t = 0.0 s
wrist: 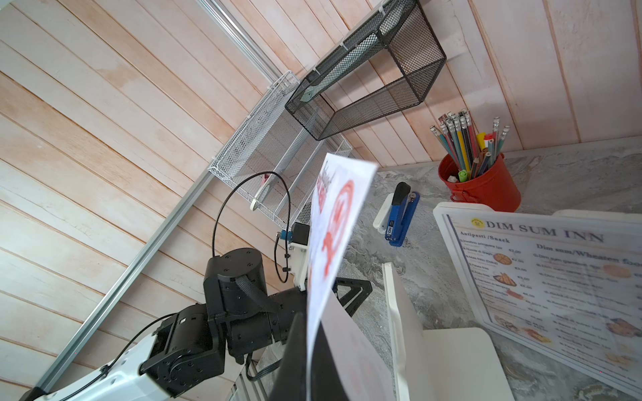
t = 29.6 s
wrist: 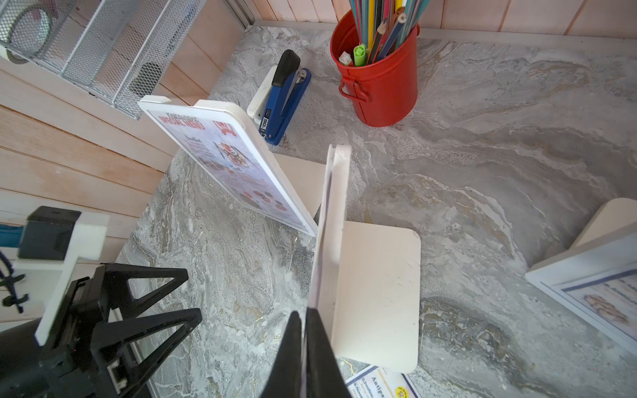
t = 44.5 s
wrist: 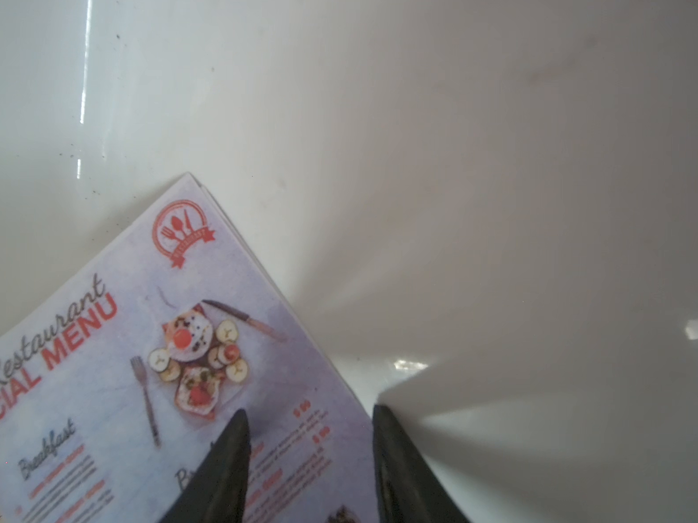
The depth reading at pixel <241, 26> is 8 cm.
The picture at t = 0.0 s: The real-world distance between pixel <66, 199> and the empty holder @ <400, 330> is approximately 75 cm.
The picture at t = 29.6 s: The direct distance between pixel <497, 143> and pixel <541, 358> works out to 21 cm.
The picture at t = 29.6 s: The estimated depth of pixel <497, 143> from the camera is 26 cm.
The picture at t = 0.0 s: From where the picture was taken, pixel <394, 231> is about 55 cm away.
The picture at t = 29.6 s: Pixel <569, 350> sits 20 cm from the camera.
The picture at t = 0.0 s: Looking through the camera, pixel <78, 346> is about 52 cm away.
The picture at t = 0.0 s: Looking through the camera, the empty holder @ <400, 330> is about 24 cm away.
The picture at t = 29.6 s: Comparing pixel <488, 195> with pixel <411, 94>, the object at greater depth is pixel <411, 94>.
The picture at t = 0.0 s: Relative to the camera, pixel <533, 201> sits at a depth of 40 cm.
